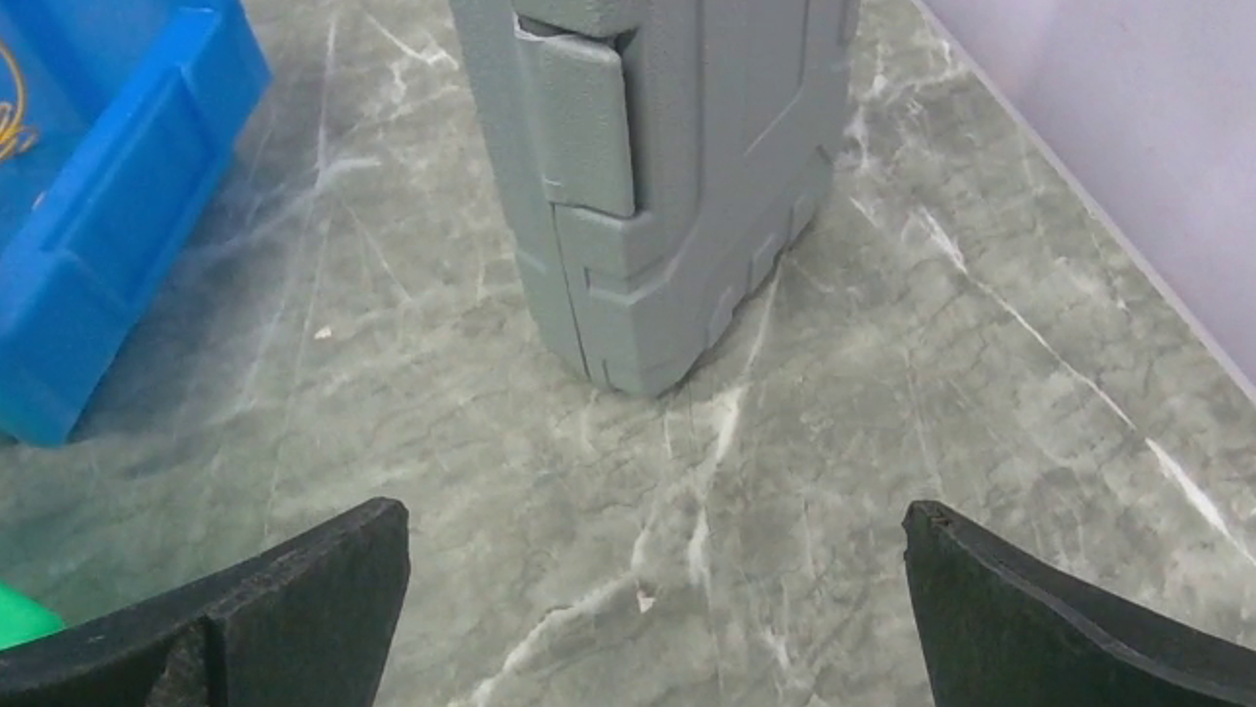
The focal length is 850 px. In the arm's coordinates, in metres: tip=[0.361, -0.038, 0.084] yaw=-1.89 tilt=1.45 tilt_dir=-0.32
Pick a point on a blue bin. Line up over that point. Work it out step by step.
Blue bin: pixel (121, 28)
Going straight down, the gripper lands at: (663, 656)
Error right in the picture ≈ -0.180 m
Error up in the picture ≈ 0.187 m
Picture right, in the arm's axes = (cos(yaw), sin(yaw)) = (cos(-1.89), sin(-1.89)) = (-0.314, -0.949)
Picture up, in the arm's axes = (-sin(yaw), cos(yaw)) = (0.949, -0.314)
Move = error right × picture right + error up × picture up = -0.180 × (-0.314, -0.949) + 0.187 × (0.949, -0.314) = (0.234, 0.112) m
New position = tip + move = (0.361, -0.038) + (0.234, 0.112) = (0.595, 0.074) m
Length of the move = √(0.234² + 0.112²) = 0.259 m
Lined up to begin with (within 0.02 m)? 0.259 ≥ 0.02, so no
